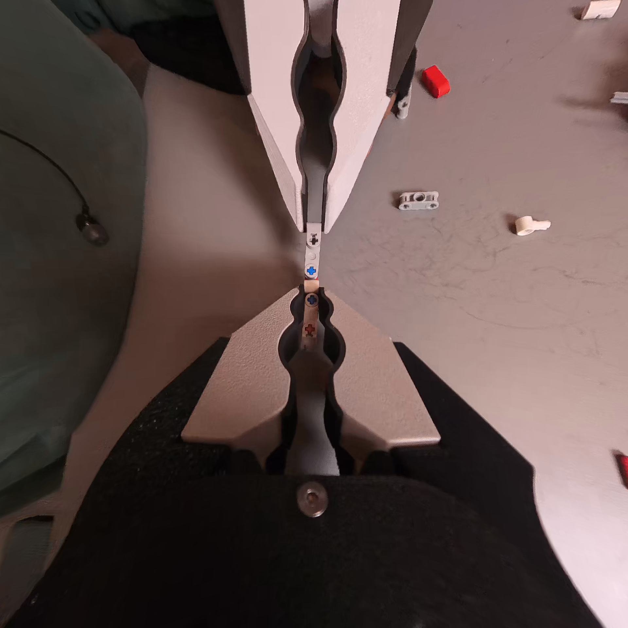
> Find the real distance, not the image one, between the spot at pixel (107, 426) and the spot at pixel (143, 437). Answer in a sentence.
The spot at pixel (107, 426) and the spot at pixel (143, 437) are 0.151 m apart.
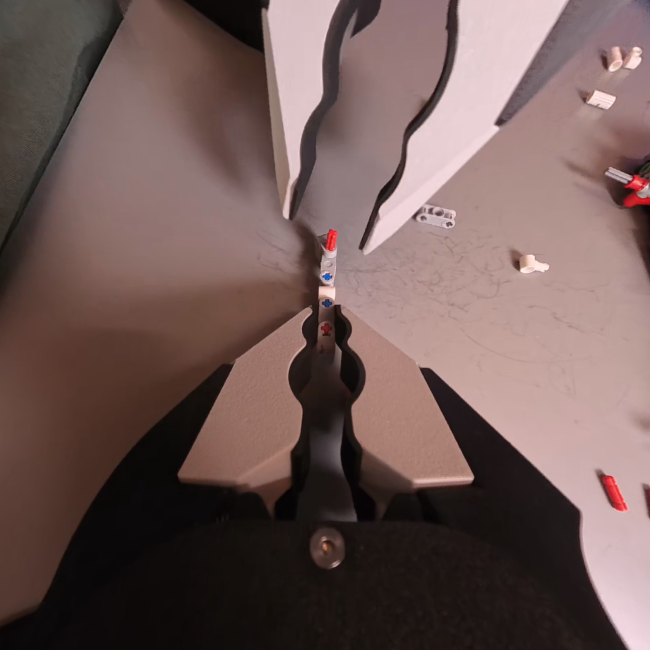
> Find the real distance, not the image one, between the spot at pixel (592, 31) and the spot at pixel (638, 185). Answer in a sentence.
The spot at pixel (592, 31) and the spot at pixel (638, 185) are 0.167 m apart.
